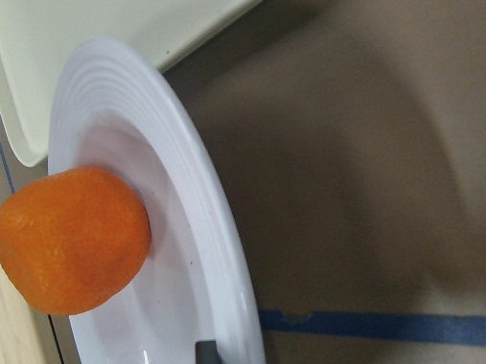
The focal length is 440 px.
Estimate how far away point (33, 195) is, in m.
0.203
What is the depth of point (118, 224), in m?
0.209
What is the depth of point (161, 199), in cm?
21.0
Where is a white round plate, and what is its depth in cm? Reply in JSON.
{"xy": [120, 120], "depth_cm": 18.2}
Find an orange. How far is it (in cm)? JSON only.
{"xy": [71, 235], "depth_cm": 19.7}
